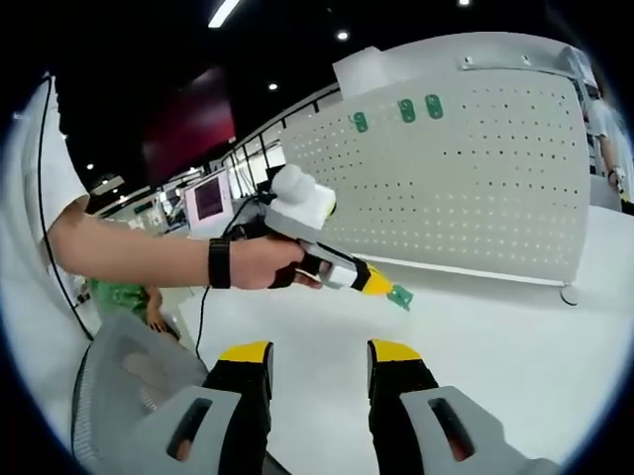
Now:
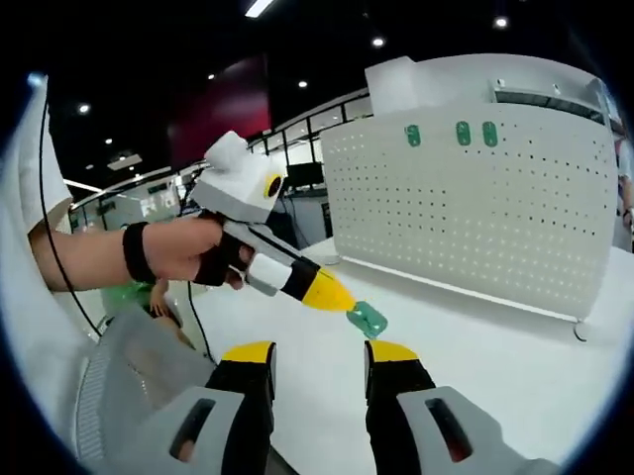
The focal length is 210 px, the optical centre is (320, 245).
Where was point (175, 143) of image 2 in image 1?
[152, 160]
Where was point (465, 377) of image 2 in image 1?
[450, 355]
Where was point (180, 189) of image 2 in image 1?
[166, 205]
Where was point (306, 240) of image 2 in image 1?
hidden
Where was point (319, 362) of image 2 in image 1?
[300, 352]
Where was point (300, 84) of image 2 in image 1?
[270, 87]
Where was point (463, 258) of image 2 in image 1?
[438, 235]
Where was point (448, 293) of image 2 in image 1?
[428, 271]
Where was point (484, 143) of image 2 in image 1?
[443, 116]
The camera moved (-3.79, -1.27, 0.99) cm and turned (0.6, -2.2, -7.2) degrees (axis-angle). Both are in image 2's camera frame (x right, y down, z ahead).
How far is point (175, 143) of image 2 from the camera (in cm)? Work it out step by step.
In image 1: (152, 160)
Lens distortion: too large to triangulate
Estimated depth ≈ 71.0 cm
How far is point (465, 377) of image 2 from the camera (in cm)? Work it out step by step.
In image 1: (450, 355)
Lens distortion: too large to triangulate
Estimated depth ≈ 18.8 cm
